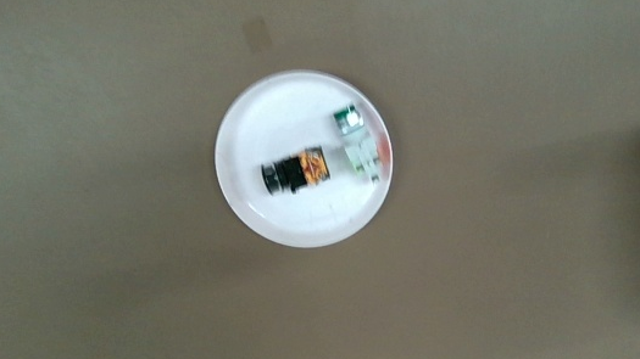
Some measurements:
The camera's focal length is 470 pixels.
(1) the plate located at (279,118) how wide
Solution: 18.7 cm
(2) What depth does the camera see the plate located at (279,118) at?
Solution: 49.5 cm
